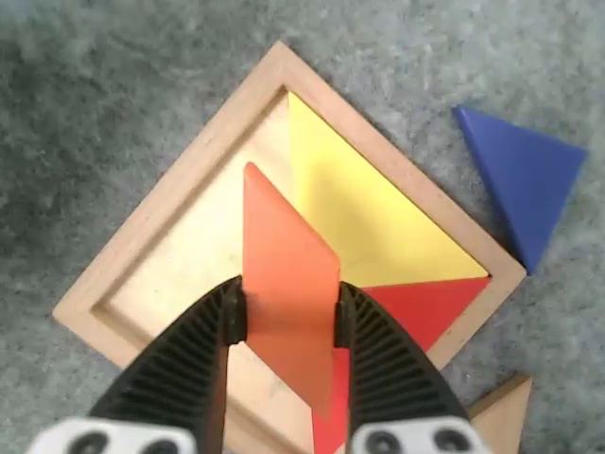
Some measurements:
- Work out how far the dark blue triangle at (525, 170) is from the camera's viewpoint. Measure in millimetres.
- 152 mm
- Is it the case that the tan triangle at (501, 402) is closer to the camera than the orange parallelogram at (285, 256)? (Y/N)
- N
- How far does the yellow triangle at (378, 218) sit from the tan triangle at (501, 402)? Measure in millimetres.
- 87 mm
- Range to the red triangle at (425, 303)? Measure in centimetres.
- 15.7 cm
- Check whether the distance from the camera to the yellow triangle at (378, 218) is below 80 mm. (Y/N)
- N
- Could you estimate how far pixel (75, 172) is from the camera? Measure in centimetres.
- 15.1 cm
